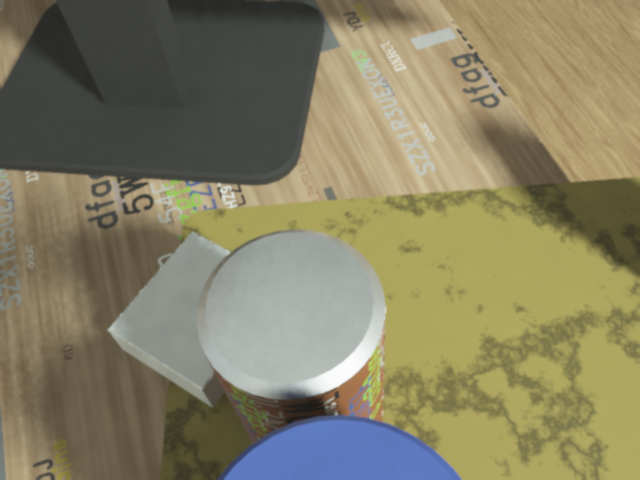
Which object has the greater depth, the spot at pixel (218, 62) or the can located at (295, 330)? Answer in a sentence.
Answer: Between the spot at pixel (218, 62) and the can located at (295, 330), the greater distance from the camera belongs to the spot at pixel (218, 62).
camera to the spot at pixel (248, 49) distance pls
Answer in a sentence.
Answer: The spot at pixel (248, 49) lies at roughly 18.4 inches from the camera.
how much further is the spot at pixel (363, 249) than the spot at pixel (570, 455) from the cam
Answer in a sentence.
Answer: Relative to the camera, the spot at pixel (363, 249) is deeper than the spot at pixel (570, 455) by 2.8 inches.
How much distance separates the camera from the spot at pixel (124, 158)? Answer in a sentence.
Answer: Measured from the camera, the spot at pixel (124, 158) is 16.5 inches away.
